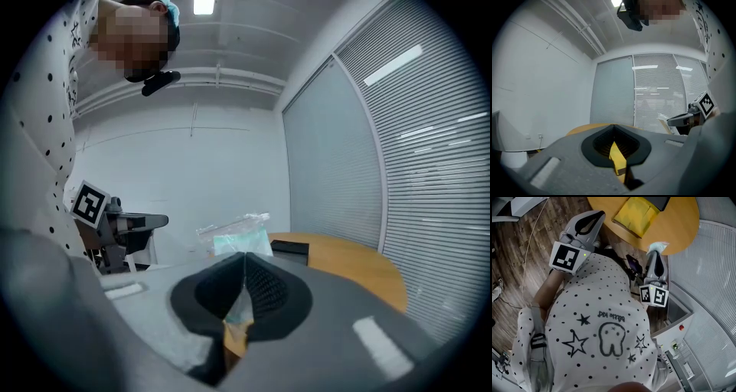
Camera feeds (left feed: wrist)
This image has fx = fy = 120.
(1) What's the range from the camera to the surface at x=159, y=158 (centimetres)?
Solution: Maybe 137.3 centimetres.
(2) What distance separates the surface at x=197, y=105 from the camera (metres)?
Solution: Roughly 1.506 metres from the viewpoint.
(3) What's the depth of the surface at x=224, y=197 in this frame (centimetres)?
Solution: It's 158.8 centimetres away.
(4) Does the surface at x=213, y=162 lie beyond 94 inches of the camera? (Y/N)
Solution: N.
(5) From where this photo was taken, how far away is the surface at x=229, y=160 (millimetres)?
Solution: It's about 1612 millimetres away.
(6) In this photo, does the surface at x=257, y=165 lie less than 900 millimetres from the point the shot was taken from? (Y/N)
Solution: N.
